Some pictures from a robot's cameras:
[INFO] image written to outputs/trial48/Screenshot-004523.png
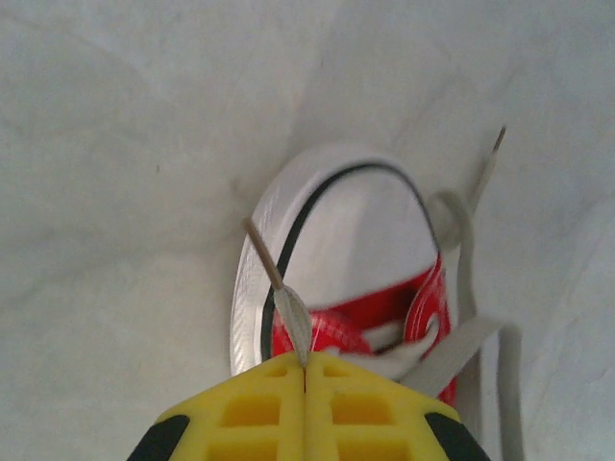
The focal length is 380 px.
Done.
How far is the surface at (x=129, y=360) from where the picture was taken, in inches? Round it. Around 5 inches.
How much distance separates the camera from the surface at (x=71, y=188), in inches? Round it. Around 5 inches.
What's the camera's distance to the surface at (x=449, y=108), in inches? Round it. Around 8 inches.
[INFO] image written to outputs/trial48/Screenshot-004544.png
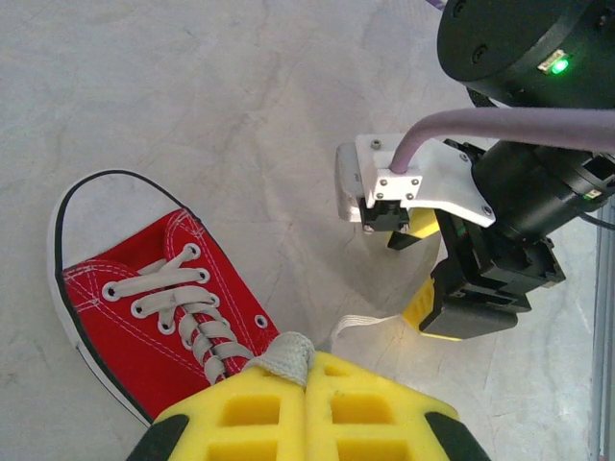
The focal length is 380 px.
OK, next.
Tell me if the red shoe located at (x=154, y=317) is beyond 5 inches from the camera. Yes.
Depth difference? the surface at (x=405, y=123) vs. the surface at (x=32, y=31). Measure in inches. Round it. Around 4 inches.
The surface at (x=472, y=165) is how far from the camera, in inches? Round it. Around 9 inches.
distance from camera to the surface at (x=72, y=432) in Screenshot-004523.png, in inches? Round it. Around 5 inches.
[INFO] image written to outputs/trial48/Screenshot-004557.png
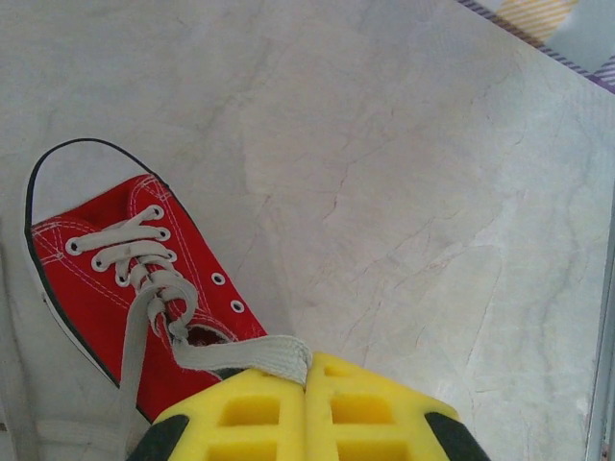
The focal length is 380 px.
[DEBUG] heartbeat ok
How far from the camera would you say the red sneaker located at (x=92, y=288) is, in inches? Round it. Around 8 inches.
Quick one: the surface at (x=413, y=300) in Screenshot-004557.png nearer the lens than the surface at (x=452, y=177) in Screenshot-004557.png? Yes.
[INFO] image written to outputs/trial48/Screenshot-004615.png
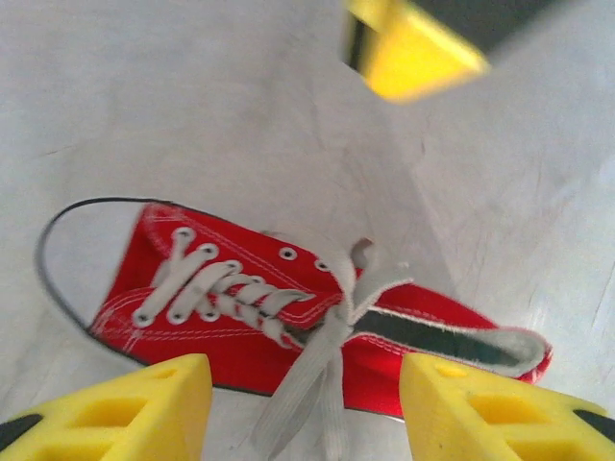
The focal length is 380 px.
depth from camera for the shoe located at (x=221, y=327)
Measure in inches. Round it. Around 7 inches.
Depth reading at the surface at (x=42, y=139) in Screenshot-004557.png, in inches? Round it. Around 11 inches.
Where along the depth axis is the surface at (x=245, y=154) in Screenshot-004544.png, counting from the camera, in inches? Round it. Around 12 inches.
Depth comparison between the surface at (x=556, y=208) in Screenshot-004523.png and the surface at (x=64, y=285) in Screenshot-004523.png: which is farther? The surface at (x=556, y=208) in Screenshot-004523.png.
